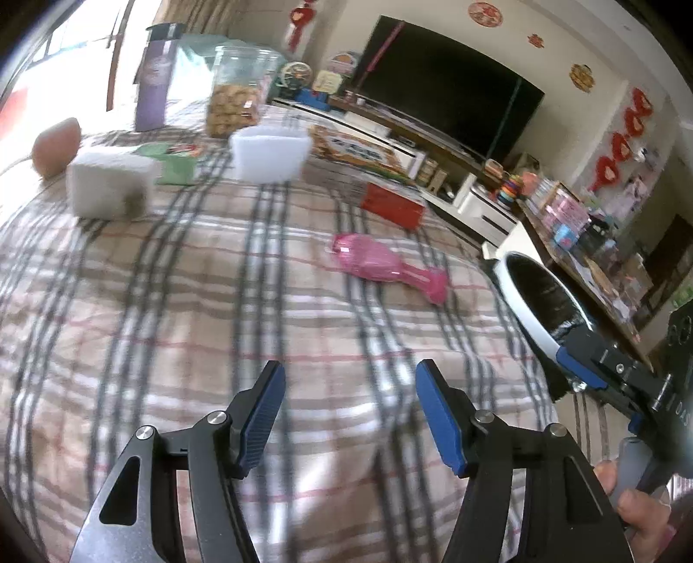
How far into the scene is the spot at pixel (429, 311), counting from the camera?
8.6 in
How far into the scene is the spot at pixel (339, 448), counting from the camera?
4.8 in
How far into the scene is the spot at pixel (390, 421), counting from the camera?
5.5 in
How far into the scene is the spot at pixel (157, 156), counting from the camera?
7.4 in
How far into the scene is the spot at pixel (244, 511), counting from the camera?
3.3 in
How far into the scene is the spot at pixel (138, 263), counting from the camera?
5.5 in
